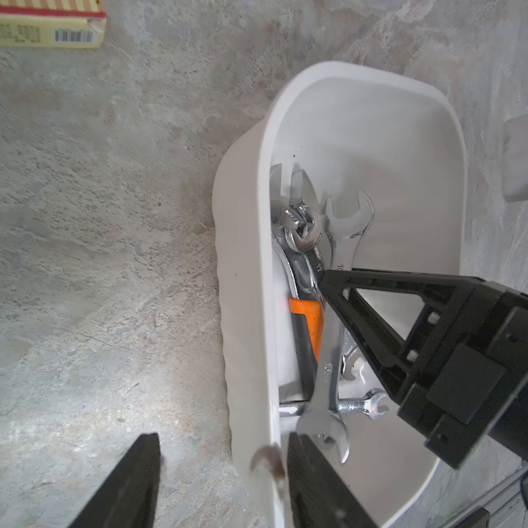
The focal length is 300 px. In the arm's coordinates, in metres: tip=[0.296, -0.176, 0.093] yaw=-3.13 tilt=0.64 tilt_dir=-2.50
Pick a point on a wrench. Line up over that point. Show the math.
Wrench: at (321, 422)
Where the gripper would land: (154, 352)
Error right in the image: about 0.110 m
Error up in the image: about -0.062 m
Image right, in the arm's axes = (cos(yaw), sin(yaw)) = (cos(-3.13), sin(-3.13)) = (-1.000, -0.012)
Image up, in the arm's axes = (-sin(yaw), cos(yaw)) = (0.012, -1.000)
Move = error right * image right + error up * image up = 0.110 * (-1.000, -0.012) + (-0.062) * (0.012, -1.000) = (-0.111, 0.061) m
Goal = tip + move = (0.296, -0.176) + (-0.111, 0.061) = (0.185, -0.115) m
Length of the move = sqrt((-0.111)^2 + 0.061^2) = 0.127 m
Already lined up (within 0.02 m)? 0.127 >= 0.02, so no
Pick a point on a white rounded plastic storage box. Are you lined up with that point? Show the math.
White rounded plastic storage box: at (359, 125)
Where the gripper would land: (154, 352)
Error right in the image: about 0.113 m
Error up in the image: about 0.121 m
Image right, in the arm's axes = (cos(yaw), sin(yaw)) = (cos(-3.13), sin(-3.13)) = (-1.000, -0.012)
Image up, in the arm's axes = (-sin(yaw), cos(yaw)) = (0.012, -1.000)
Move = error right * image right + error up * image up = 0.113 * (-1.000, -0.012) + 0.121 * (0.012, -1.000) = (-0.112, -0.122) m
Goal = tip + move = (0.296, -0.176) + (-0.112, -0.122) = (0.184, -0.298) m
Length of the move = sqrt((-0.112)^2 + (-0.122)^2) = 0.166 m
Lined up (within 0.02 m)? 0.166 >= 0.02, so no
